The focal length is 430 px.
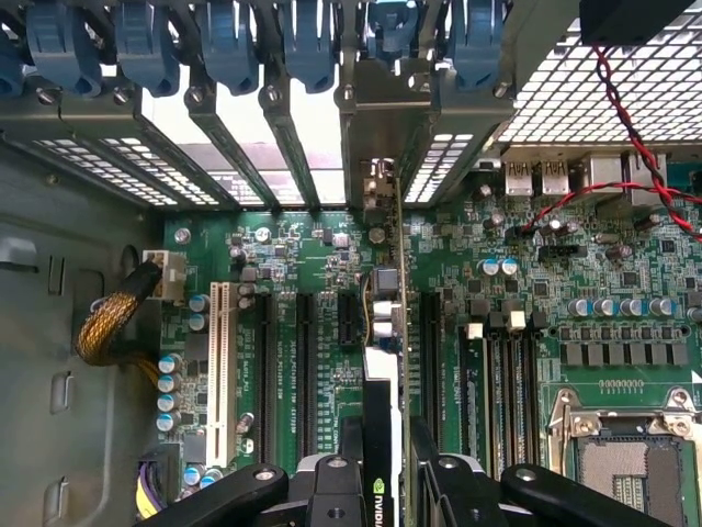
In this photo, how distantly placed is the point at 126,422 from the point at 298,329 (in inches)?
3.51

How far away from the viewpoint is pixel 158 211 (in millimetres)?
218

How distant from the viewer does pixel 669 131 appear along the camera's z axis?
177mm

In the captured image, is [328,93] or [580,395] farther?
[580,395]

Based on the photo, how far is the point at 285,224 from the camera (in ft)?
0.734

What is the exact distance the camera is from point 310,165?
162mm

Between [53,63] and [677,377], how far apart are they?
0.279 metres

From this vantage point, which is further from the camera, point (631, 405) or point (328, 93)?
point (631, 405)

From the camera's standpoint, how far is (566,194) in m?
0.209

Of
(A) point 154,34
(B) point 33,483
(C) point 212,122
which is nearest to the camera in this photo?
(A) point 154,34

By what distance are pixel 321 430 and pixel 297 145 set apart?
0.461 feet

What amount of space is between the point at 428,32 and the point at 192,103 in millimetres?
65

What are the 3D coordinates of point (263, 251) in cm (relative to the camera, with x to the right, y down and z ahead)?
(-4.4, -0.9, 22.2)

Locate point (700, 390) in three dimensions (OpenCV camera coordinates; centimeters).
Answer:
(17.4, 6.0, 21.2)

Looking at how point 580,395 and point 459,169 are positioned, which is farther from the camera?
point 580,395

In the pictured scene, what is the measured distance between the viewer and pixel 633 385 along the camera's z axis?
21.2cm

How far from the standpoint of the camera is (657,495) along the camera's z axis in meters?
0.206

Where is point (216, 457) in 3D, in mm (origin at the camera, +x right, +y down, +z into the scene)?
(-62, 88, 201)

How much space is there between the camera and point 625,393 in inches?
8.34

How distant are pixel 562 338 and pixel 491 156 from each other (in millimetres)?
98

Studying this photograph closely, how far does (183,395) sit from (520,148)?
0.198 metres

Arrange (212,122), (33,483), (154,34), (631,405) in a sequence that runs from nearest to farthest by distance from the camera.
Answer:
(154,34) → (212,122) → (33,483) → (631,405)

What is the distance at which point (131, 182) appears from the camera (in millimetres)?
173
